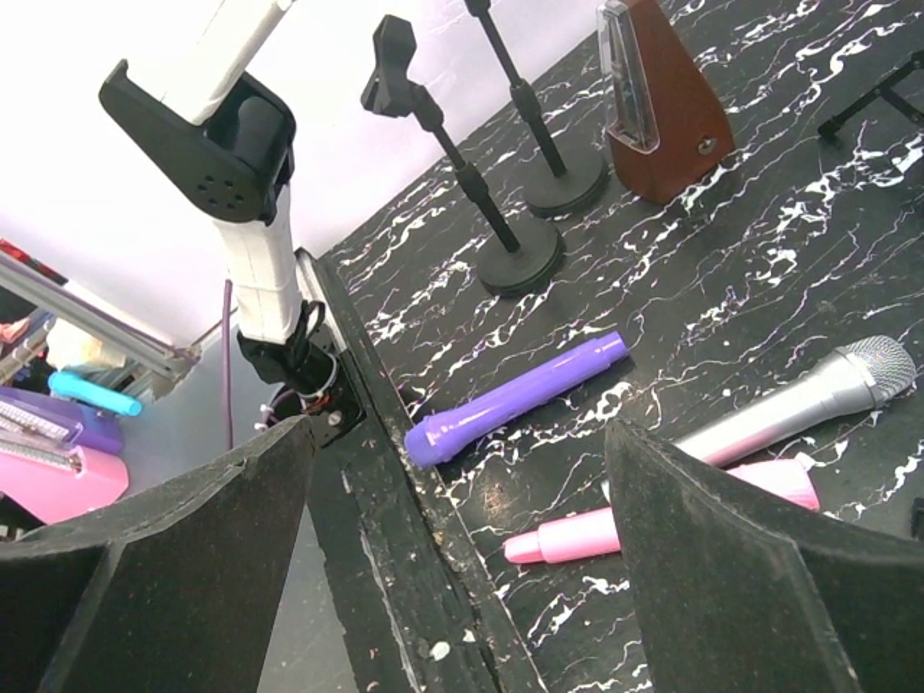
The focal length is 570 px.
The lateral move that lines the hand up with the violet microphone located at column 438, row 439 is 0.9 inches to the left.
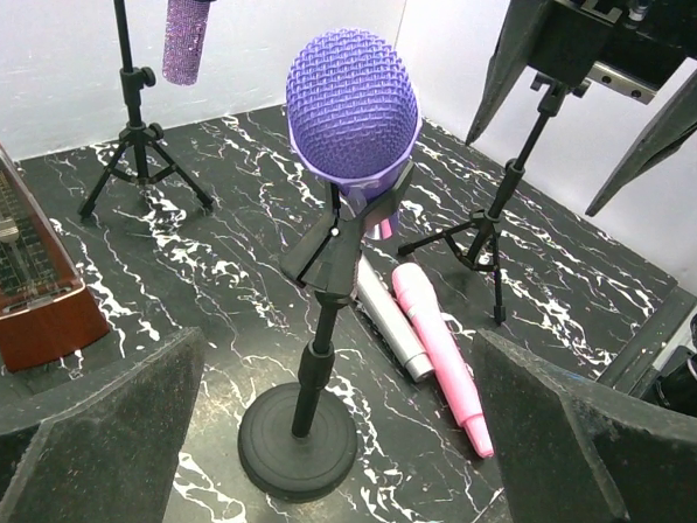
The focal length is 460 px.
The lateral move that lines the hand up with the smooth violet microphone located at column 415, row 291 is 3.4 inches to the right.
